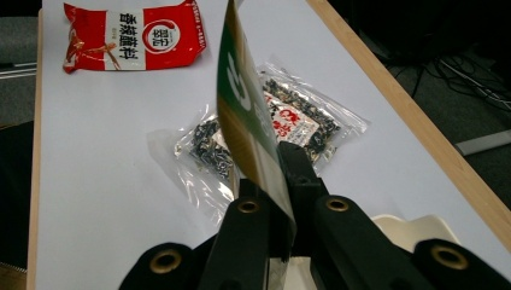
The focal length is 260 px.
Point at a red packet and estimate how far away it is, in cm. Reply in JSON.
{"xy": [150, 39], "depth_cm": 44.4}
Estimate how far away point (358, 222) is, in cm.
6.3
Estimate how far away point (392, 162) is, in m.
0.37
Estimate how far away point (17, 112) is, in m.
1.07
